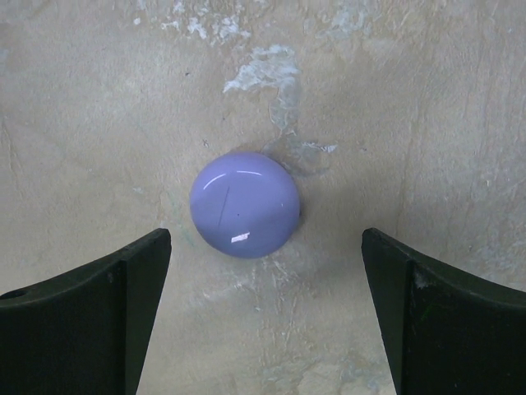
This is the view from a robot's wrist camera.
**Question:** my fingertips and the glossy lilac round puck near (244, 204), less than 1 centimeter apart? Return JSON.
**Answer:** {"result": false}

